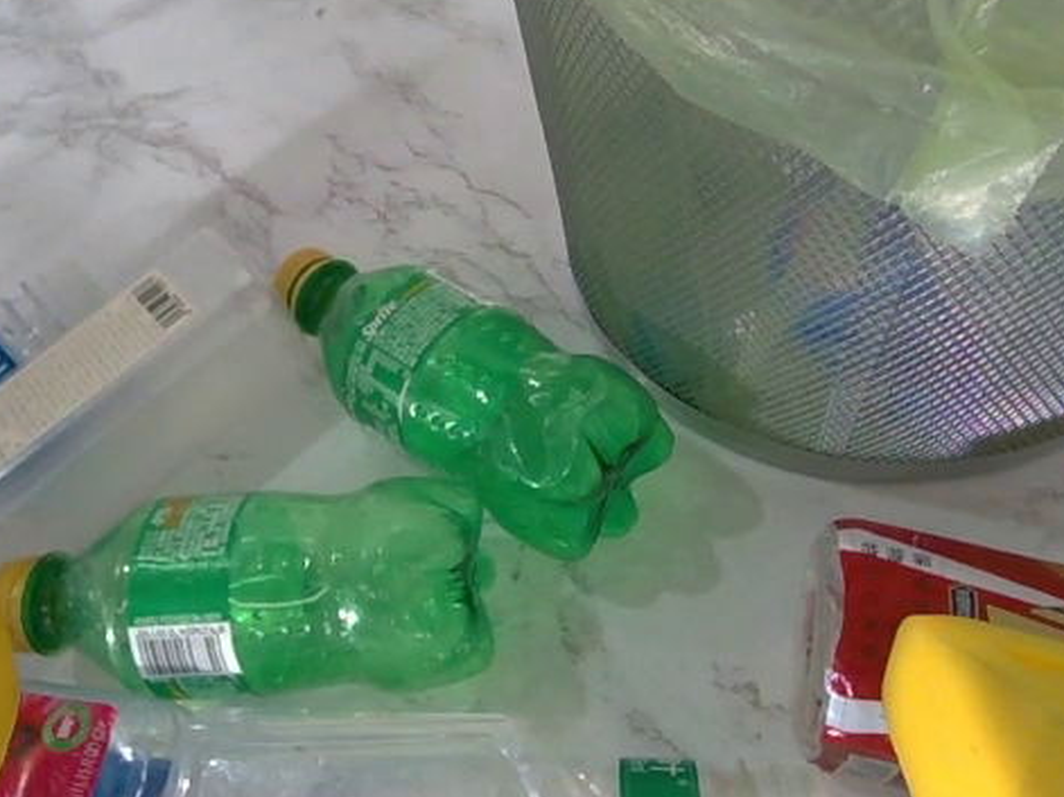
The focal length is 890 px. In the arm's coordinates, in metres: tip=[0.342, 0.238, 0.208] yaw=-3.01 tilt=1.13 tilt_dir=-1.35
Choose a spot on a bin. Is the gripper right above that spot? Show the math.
Bin: at (807, 242)
Spot straight below the gripper: below the picture
Error right in the picture ≈ 0.069 m
Error up in the picture ≈ 0.112 m
Picture right, in the arm's axes = (cos(yaw), sin(yaw)) = (cos(-3.01), sin(-3.01)) = (-0.991, -0.131)
Picture up, in the arm's axes = (-sin(yaw), cos(yaw)) = (0.131, -0.991)
Move = error right · picture right + error up · picture up = 0.069 · (-0.991, -0.131) + 0.112 · (0.131, -0.991) = (-0.054, -0.120) m
New position = tip + move = (0.342, 0.238) + (-0.054, -0.120) = (0.288, 0.118) m
Distance to move = √((-0.054)² + (-0.120)²) = 0.132 m
Lined up (within 0.02 m)? 0.132 ≥ 0.02, so no
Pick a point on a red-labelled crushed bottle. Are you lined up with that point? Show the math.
Red-labelled crushed bottle: at (870, 640)
Spot straight below the gripper: below the picture
Error right in the picture ≈ 0.074 m
Error up in the picture ≈ 0.044 m
Picture right, in the arm's axes = (cos(yaw), sin(yaw)) = (cos(-3.01), sin(-3.01)) = (-0.991, -0.131)
Picture up, in the arm's axes = (-sin(yaw), cos(yaw)) = (0.131, -0.991)
Move = error right · picture right + error up · picture up = 0.074 · (-0.991, -0.131) + 0.044 · (0.131, -0.991) = (-0.068, -0.053) m
New position = tip + move = (0.342, 0.238) + (-0.068, -0.053) = (0.274, 0.185) m
Distance to move = √((-0.068)² + (-0.053)²) = 0.086 m
Lined up (within 0.02 m)? 0.086 ≥ 0.02, so no
